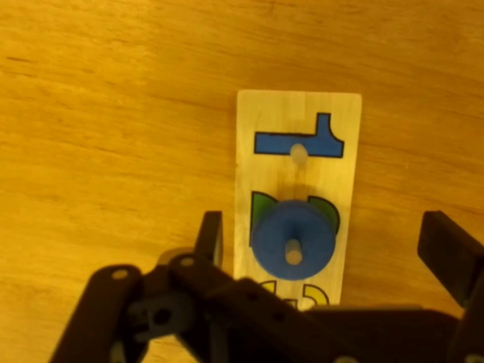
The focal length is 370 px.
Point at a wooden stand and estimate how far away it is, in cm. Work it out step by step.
Position in the image: (282, 117)
Edge pixels: (236, 198), (351, 202)
Apparent size = sqrt((351 - 236)^2 + (202 - 198)^2) = 115 px
Physical size ≈ 5.4 cm
Distance from the camera = focal length * physical size / apparent size = 370 * 5.4 / 115 = 17.4 cm
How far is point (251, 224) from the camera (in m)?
0.18
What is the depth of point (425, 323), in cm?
9.0
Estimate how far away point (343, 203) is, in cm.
17.5
